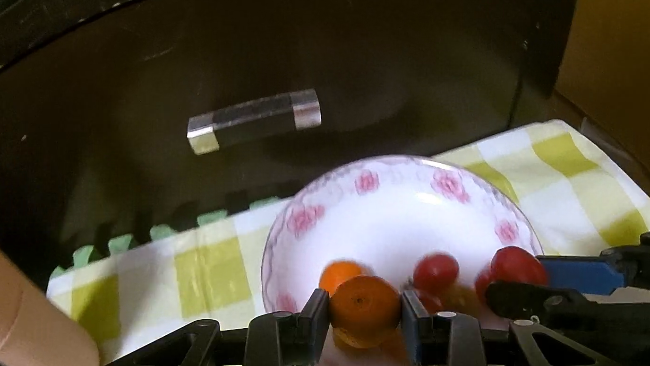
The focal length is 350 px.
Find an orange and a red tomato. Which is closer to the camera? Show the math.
Orange: pixel (363, 308), depth: about 14.1 cm
Red tomato: pixel (437, 272), depth: about 21.8 cm
Comparison: 14.1 < 21.8
Answer: orange
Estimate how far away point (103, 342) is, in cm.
20.4
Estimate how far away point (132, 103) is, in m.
0.19
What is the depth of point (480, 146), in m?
0.32
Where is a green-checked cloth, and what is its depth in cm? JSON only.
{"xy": [581, 205], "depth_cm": 28.0}
